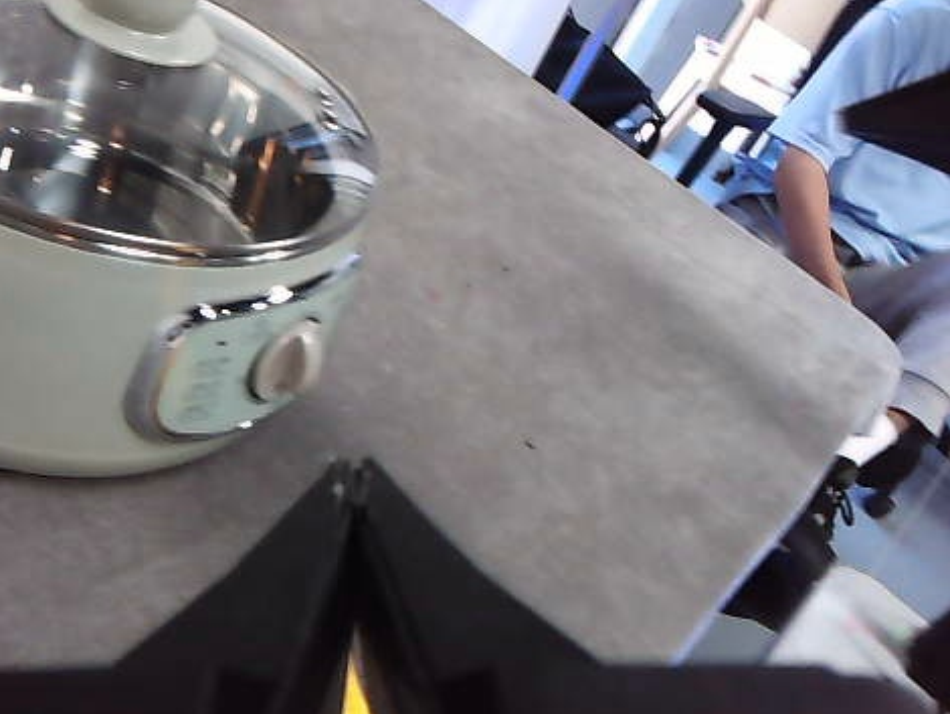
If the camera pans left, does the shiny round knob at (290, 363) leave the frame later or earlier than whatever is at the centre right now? later
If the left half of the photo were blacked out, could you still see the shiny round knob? no
